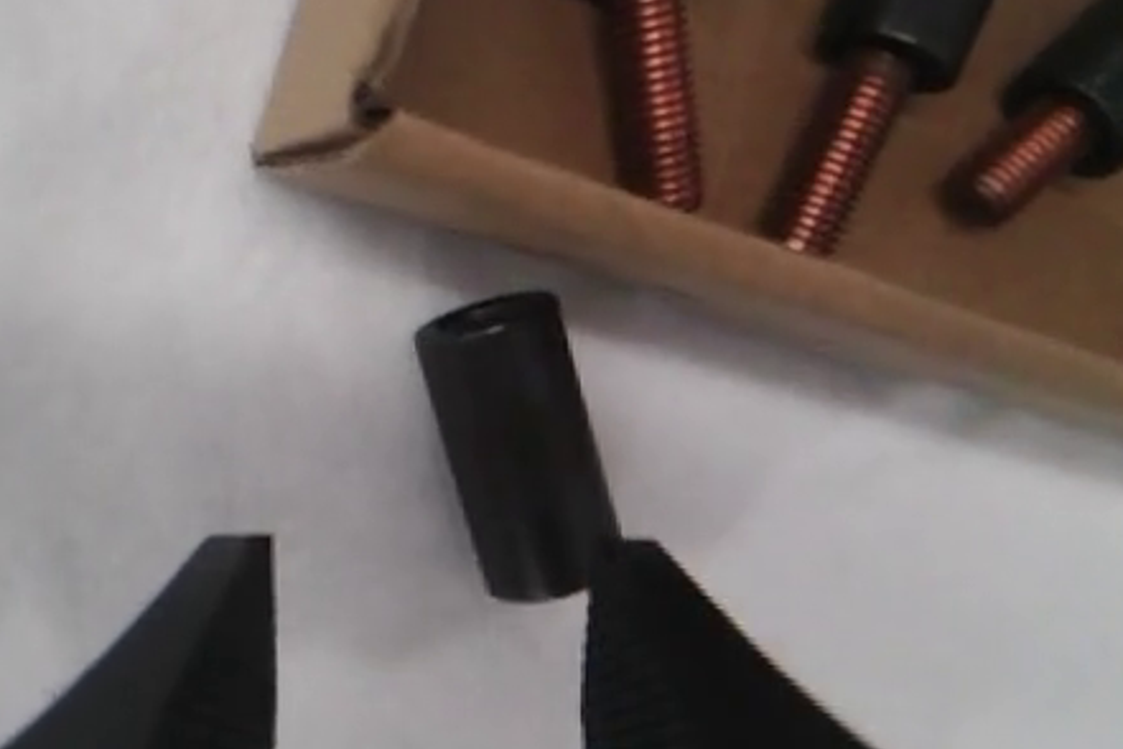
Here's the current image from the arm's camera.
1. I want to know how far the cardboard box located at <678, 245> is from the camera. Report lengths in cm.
11.0
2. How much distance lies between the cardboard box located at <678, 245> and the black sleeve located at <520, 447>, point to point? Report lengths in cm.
4.3
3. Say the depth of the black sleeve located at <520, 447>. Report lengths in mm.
145
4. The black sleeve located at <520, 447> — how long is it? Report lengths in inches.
1.4
